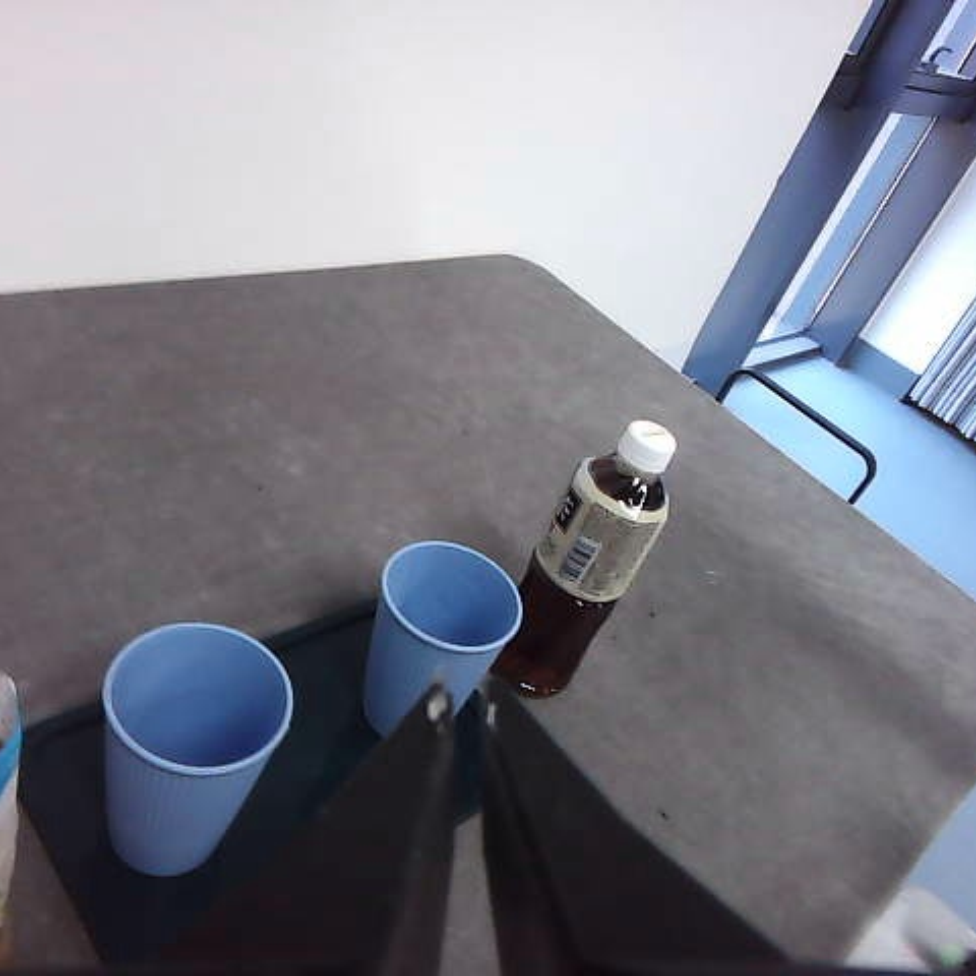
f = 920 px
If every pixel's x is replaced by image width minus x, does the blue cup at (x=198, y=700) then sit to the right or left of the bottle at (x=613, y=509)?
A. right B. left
A

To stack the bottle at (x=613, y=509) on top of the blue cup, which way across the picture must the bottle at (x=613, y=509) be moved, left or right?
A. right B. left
B

